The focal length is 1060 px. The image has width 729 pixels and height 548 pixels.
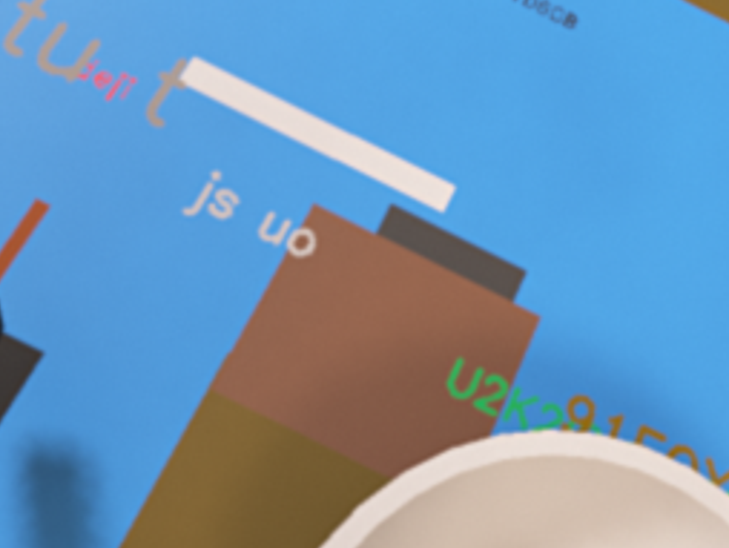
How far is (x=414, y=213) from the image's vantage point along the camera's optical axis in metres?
0.162

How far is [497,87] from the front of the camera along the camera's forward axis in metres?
0.170

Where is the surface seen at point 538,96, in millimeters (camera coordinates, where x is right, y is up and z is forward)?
(28, 29, 170)

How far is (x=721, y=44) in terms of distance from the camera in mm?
177

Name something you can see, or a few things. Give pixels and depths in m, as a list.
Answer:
- tray [431,199]: 0.163 m

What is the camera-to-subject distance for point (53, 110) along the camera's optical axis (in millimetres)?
160

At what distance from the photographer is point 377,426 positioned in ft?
0.500

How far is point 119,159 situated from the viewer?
15.9 cm

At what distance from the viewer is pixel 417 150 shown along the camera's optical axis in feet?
0.541

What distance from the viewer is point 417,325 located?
6.19 inches

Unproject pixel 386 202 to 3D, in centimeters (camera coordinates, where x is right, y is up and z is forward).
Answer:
(0.3, 1.1, 16.2)
